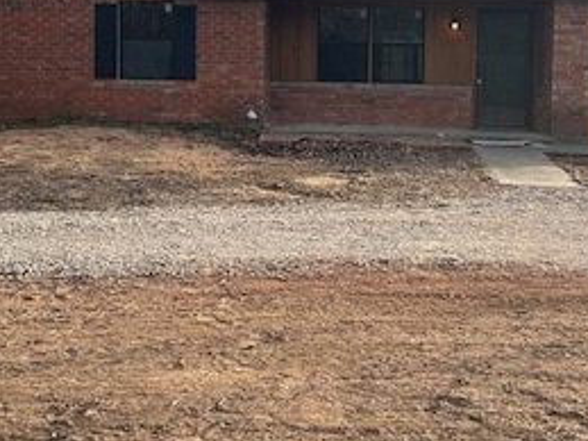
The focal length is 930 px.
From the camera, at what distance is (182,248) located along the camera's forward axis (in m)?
7.12

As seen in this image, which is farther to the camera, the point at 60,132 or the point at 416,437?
the point at 60,132

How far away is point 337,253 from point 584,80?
8761 mm

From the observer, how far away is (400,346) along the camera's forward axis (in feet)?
15.8

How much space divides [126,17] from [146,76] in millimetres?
1010

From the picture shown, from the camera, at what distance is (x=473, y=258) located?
6885 millimetres

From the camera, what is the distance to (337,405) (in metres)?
4.04

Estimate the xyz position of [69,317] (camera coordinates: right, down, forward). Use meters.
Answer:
(-1.26, 0.53, 5.37)

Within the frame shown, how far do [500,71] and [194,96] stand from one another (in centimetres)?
523

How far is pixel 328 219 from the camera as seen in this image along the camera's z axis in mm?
8334

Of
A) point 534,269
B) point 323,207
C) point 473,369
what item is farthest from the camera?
point 323,207

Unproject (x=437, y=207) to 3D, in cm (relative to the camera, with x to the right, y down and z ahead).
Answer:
(139, -13, 900)

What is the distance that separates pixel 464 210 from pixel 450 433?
5326 mm

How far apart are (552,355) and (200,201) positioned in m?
5.13

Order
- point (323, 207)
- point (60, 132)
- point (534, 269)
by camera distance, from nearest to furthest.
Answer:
1. point (534, 269)
2. point (323, 207)
3. point (60, 132)

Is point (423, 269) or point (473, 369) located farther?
point (423, 269)

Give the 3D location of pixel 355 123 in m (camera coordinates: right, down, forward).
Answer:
(1.04, -1.64, 15.65)

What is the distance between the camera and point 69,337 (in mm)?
4981

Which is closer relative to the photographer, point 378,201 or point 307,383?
point 307,383

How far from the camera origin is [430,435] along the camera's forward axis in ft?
12.3

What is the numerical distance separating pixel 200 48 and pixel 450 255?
8.87 metres

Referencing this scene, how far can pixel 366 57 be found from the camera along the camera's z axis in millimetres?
15575

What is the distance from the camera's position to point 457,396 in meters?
4.14
